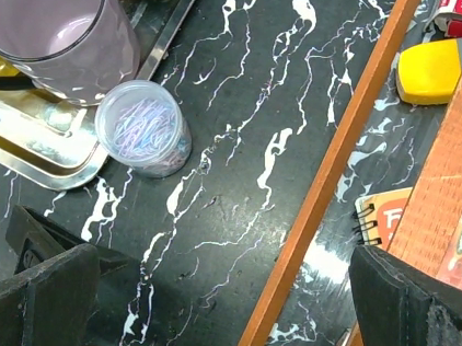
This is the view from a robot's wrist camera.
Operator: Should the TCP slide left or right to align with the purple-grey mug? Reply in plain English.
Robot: Looks like left.
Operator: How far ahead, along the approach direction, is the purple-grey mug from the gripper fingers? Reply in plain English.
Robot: Around 25.5 cm forward.
